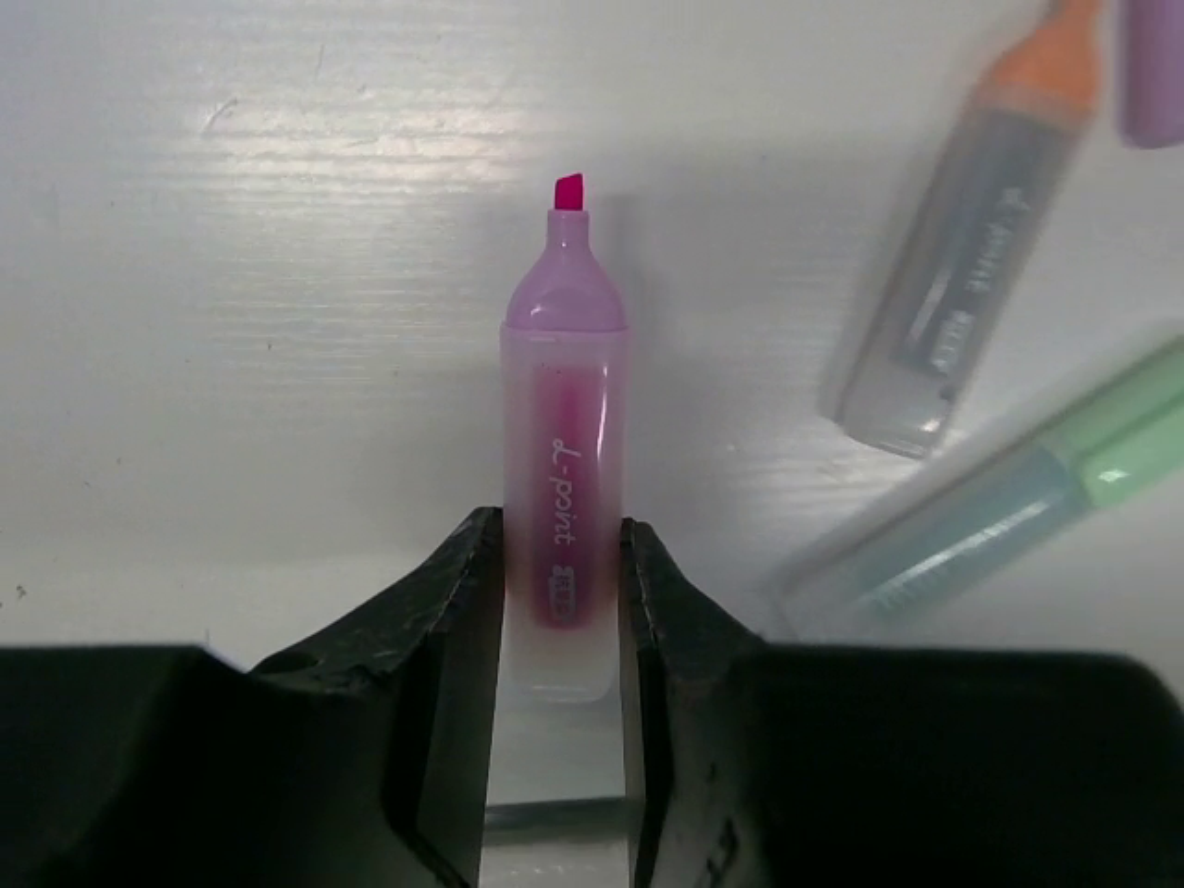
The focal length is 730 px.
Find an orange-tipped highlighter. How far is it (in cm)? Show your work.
Position in the image: (1009, 152)
Edge pixels: (927, 195), (1032, 245)
Size in the image = √((1032 - 927)² + (245 - 195)²) = 116 px
Actual size ≈ 2.4 cm
Distance from the camera = focal length · actual size / size in the image = 730 · 2.4 / 116 = 15.1 cm
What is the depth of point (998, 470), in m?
0.174
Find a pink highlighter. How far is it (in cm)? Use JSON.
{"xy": [565, 332], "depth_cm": 12.1}
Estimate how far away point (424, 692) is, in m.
0.076
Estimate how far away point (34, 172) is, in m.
0.143
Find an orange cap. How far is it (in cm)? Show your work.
Position in the image: (1055, 65)
Edge pixels: (998, 59), (1099, 59)
Size in the image = 1099 - 998 = 101 px
Actual size ≈ 2.0 cm
Distance from the camera = focal length · actual size / size in the image = 730 · 2.0 / 101 = 14.5 cm
